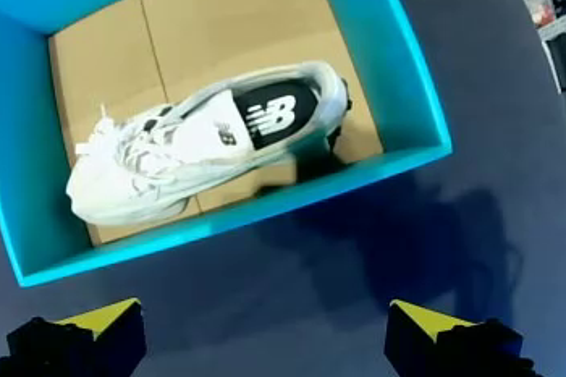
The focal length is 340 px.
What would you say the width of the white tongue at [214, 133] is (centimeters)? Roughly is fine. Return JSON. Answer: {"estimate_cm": 4}
